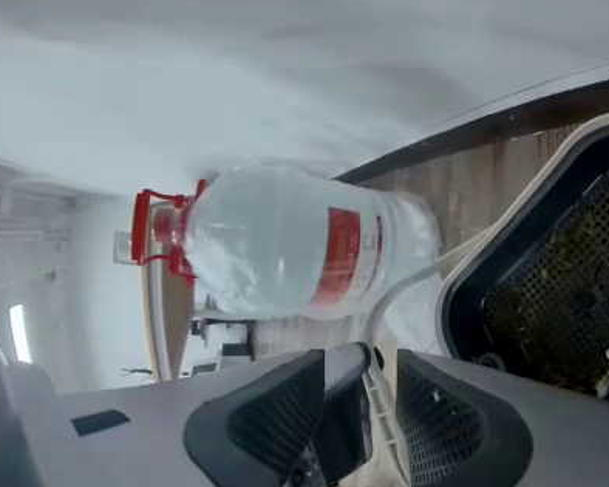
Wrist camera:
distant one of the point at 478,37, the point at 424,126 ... point at 424,126
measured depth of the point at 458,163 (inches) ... 14.1
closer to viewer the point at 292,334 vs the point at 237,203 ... point at 237,203
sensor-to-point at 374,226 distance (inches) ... 14.7
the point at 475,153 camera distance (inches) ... 12.6
